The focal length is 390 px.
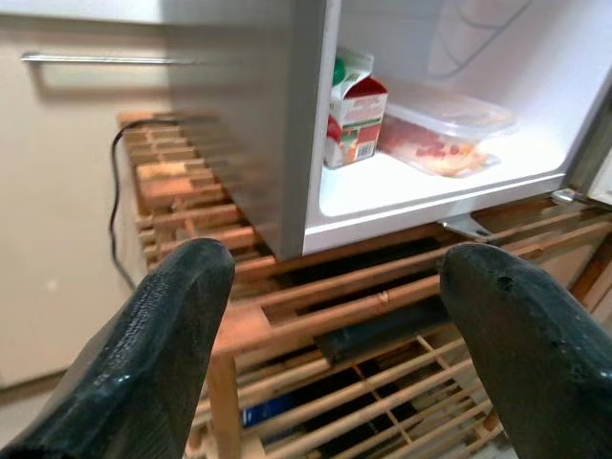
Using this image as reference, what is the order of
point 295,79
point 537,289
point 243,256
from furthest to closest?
point 243,256 → point 295,79 → point 537,289

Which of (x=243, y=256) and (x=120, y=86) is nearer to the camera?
(x=243, y=256)

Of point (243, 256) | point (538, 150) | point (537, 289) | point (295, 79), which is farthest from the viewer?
point (538, 150)

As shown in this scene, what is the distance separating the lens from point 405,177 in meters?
0.404

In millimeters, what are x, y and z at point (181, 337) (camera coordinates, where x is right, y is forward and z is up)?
(-22, 67, -20)

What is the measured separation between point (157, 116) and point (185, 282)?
0.593 meters

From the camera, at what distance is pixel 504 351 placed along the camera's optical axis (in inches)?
3.02

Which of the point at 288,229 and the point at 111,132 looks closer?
the point at 288,229

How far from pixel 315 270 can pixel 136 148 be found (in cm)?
31.3

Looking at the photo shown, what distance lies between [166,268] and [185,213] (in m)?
0.309

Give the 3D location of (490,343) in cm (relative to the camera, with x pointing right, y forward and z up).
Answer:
(3.9, 8.2, -2.6)

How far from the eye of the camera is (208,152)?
44.5 cm

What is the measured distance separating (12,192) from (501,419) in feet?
2.293

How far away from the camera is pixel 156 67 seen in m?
0.580

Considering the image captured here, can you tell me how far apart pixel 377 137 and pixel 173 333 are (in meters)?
0.384

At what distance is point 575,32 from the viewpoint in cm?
44.0

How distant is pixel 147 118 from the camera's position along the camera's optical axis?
588mm

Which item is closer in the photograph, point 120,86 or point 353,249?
point 353,249

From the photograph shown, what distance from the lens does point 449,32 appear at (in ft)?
1.763

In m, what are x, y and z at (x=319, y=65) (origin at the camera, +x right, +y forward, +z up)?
(0.007, 0.246, 0.100)

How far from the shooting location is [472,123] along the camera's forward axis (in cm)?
40.5

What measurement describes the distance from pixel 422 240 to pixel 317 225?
138 millimetres

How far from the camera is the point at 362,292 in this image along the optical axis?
0.328 meters
